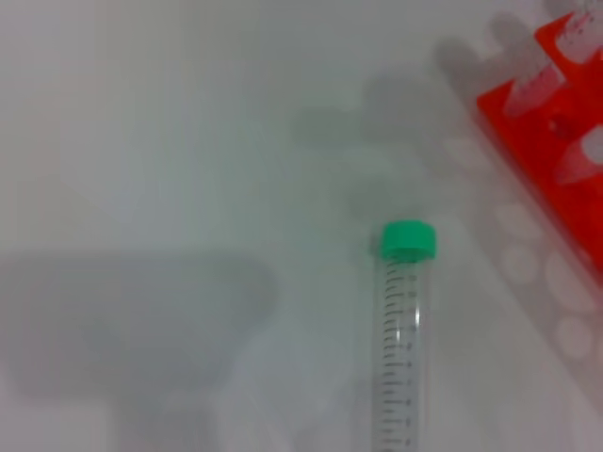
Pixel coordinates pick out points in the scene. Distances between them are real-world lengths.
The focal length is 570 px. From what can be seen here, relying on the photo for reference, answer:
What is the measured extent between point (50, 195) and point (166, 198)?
4.1cm

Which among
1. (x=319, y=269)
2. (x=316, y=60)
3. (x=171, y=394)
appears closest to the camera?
(x=171, y=394)

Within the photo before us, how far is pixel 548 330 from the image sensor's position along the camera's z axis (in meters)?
0.233

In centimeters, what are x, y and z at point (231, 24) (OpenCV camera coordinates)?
(-2.8, -9.0, 25.3)

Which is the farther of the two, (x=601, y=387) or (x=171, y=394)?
(x=601, y=387)

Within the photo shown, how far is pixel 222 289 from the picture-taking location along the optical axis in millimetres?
212

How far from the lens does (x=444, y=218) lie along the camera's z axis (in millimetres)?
241

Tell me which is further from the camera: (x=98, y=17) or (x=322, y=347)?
(x=98, y=17)

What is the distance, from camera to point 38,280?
201mm

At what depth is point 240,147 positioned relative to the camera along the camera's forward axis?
9.20 inches

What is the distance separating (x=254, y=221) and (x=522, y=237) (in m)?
0.114

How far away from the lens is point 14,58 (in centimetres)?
22.7

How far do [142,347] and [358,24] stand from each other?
17.2 cm

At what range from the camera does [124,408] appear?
0.632 feet

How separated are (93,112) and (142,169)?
0.100ft

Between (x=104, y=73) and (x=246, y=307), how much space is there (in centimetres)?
11.1

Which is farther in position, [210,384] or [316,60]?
[316,60]

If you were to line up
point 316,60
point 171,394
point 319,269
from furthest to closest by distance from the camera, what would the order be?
point 316,60, point 319,269, point 171,394

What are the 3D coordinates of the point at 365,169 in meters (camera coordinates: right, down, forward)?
(0.030, -0.025, 0.241)

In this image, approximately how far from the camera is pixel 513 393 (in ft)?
0.728

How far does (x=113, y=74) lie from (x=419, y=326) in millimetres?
156

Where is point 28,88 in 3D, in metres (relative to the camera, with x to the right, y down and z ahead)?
(-0.103, -0.054, 0.224)

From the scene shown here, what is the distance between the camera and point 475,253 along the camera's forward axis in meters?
0.238
